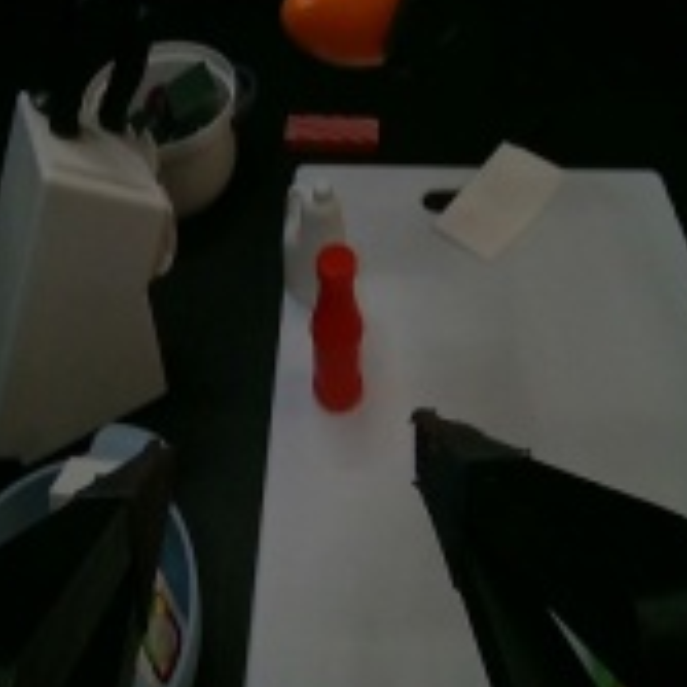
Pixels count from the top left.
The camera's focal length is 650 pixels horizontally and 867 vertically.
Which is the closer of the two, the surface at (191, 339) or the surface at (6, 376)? the surface at (6, 376)
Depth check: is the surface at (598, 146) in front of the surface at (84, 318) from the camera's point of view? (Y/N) N
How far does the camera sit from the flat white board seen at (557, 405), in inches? 14.8 in
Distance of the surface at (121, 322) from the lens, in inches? 13.7 in
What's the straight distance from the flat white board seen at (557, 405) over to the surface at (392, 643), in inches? 5.7 in
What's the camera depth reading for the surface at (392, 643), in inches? 11.8 in
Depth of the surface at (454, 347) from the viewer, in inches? 15.6 in
